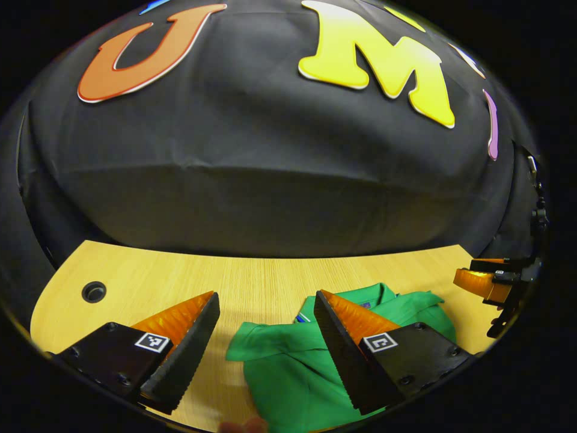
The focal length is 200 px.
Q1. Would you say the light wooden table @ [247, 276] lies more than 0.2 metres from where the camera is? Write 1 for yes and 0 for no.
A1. 1

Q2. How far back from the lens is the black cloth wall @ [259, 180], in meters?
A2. about 0.256 metres

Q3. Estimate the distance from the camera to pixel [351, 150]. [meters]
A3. about 0.253 metres

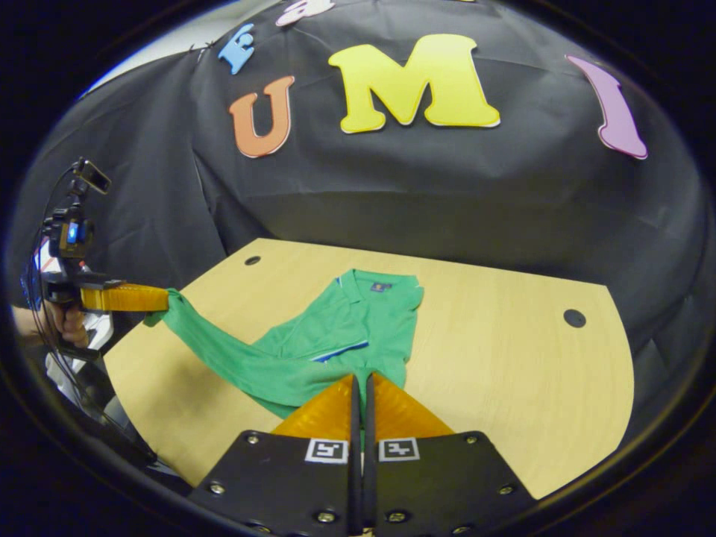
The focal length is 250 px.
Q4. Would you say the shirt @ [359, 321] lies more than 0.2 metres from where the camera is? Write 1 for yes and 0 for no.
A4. 1

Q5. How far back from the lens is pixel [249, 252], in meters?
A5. about 0.776 metres

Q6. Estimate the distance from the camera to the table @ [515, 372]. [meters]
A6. about 0.267 metres

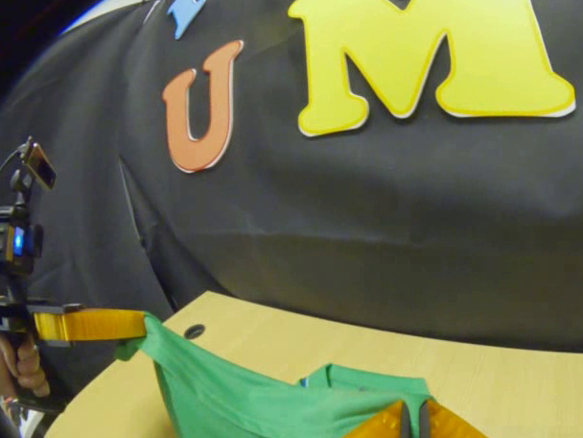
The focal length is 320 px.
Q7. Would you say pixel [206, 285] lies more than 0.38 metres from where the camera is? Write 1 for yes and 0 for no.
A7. 1

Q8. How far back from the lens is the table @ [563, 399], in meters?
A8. about 0.193 metres

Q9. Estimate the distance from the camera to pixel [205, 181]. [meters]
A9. about 0.635 metres

